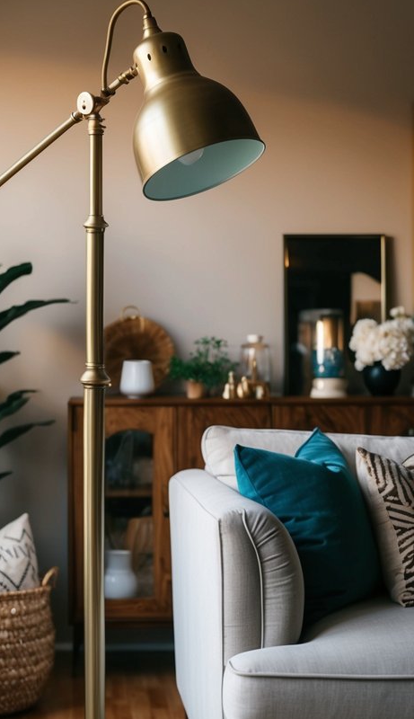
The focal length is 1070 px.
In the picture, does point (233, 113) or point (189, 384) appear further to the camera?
point (189, 384)

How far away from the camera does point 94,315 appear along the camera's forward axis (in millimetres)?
2017

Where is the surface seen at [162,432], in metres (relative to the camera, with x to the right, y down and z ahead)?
(-0.15, 0.25, 3.60)

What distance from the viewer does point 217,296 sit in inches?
157

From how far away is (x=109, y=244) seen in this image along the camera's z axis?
397 centimetres

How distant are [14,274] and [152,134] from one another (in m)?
1.84

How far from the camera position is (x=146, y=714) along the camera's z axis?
3.12m

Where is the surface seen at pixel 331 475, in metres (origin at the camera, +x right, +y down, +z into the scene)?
(0.28, 0.26, 2.39)

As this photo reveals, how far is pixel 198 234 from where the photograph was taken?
3.99 m

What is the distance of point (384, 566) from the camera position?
239 centimetres

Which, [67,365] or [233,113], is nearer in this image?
[233,113]

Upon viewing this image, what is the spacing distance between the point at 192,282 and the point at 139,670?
4.63ft

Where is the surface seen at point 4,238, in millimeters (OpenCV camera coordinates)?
(-742, -442, 3937)

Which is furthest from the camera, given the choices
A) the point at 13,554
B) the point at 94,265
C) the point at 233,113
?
the point at 13,554

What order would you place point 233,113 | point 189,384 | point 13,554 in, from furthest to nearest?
point 189,384
point 13,554
point 233,113

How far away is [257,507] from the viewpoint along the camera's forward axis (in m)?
2.13

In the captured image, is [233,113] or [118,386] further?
[118,386]

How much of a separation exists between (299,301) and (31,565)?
145 centimetres

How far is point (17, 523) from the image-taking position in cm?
326

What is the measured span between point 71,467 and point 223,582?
5.24 feet

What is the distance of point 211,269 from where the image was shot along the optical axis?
3.99 meters

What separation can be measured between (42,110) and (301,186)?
38.9 inches

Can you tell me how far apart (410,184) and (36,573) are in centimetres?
203
